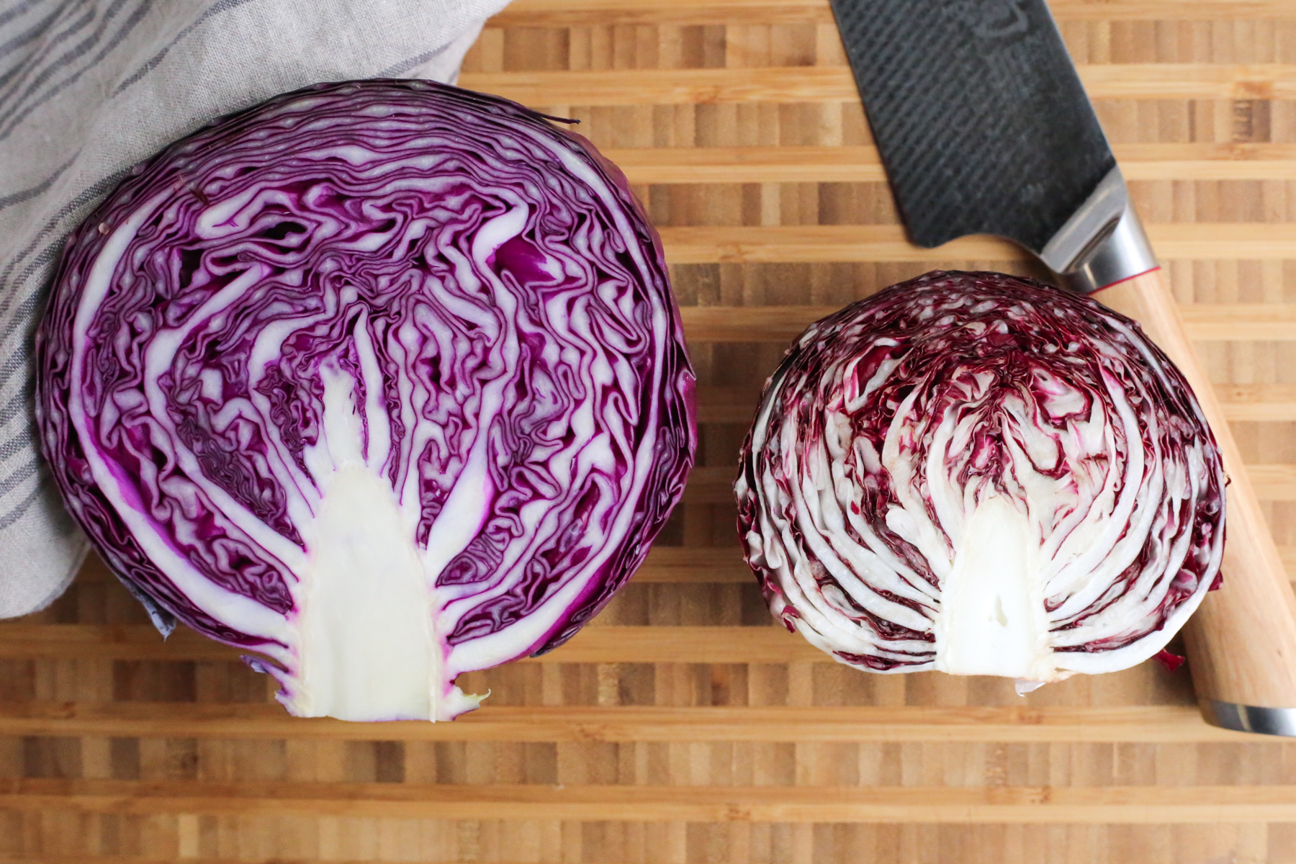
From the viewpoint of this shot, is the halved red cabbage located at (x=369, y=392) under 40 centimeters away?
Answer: Yep.
